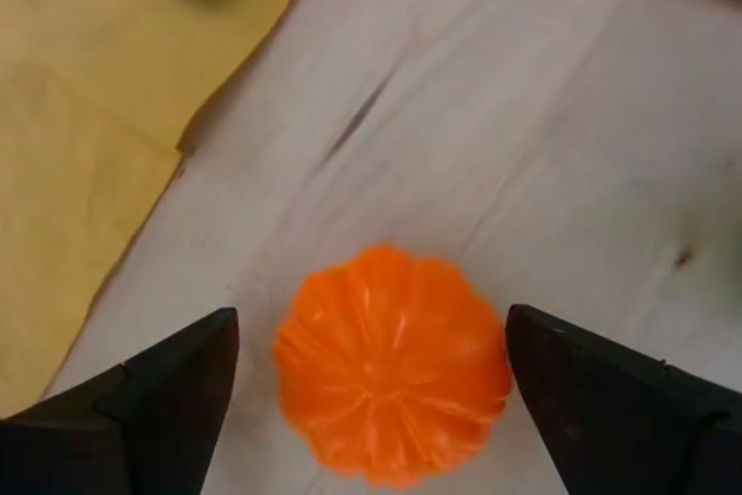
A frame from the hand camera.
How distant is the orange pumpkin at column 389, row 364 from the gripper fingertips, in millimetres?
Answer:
22 mm
